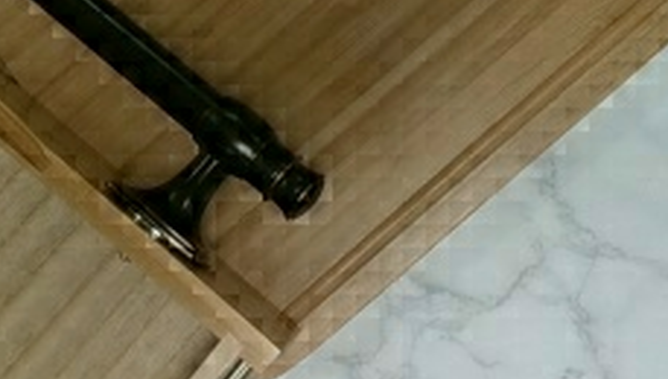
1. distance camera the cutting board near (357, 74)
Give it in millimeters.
436 millimeters
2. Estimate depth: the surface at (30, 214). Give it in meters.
0.432 meters
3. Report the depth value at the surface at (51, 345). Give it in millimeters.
429 millimeters
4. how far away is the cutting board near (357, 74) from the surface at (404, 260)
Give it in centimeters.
9.2 centimeters
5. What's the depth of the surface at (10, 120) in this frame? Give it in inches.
14.1 inches
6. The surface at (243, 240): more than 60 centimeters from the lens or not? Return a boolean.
False
